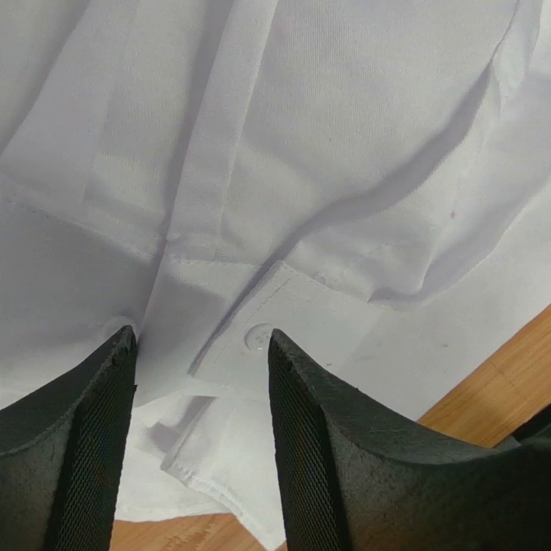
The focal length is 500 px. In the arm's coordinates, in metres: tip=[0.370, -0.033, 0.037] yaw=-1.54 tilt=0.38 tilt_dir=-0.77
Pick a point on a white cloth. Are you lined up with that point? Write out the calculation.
White cloth: at (348, 173)
Where the gripper would land: (184, 300)
Offset right in the picture ≈ 0.054 m
Offset up in the picture ≈ 0.039 m
Picture right, in the arm's axes = (cos(yaw), sin(yaw)) = (cos(-1.54), sin(-1.54)) = (0.031, -1.000)
Picture up, in the arm's axes = (-sin(yaw), cos(yaw)) = (1.000, 0.031)
Move = offset right * picture right + offset up * picture up = 0.054 * (0.031, -1.000) + 0.039 * (1.000, 0.031) = (0.041, -0.053) m
Goal = tip + move = (0.370, -0.033) + (0.041, -0.053) = (0.411, -0.086) m
Distance to move = sqrt(0.041^2 + (-0.053)^2) = 0.067 m
Lined up (within 0.02 m)? 0.067 >= 0.02, so no
